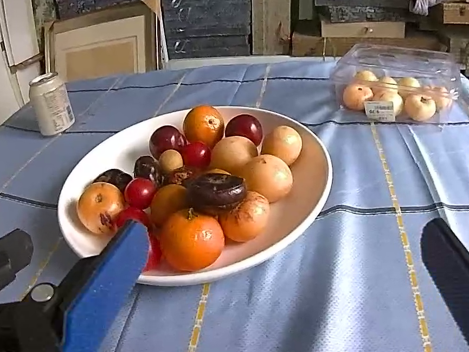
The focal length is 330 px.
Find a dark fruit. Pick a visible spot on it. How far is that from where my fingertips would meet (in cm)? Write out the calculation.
Where the fingertips would meet: at (286, 221), depth ≈ 12.9 cm
Dark fruit: at (212, 194), depth ≈ 22.2 cm
Forward = object depth − fingertip depth = 22.2 − 12.9 = 9.3 cm
Right of the fingertips ≈ -5.0 cm
Down from the fingertips ≈ 0.8 cm
Straight-line distance = √(forward² + right² + down²) = √(9.3² + (-5.0)² + 0.8²) = 10.6 cm
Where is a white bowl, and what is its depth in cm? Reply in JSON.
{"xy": [284, 217], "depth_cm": 26.2}
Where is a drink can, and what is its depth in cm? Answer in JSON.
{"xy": [49, 96], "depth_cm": 40.9}
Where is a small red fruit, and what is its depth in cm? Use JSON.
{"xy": [140, 192], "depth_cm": 25.3}
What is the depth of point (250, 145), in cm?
32.3
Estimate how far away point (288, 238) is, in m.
0.213
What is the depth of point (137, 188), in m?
0.254
